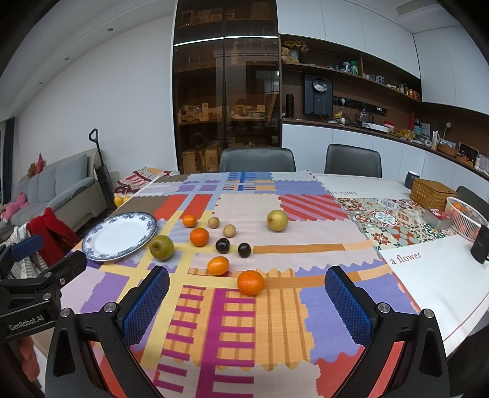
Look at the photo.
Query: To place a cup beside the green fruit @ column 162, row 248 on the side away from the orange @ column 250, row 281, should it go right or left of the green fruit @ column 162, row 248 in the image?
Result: left
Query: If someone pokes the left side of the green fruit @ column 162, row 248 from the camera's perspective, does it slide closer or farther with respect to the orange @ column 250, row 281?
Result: closer
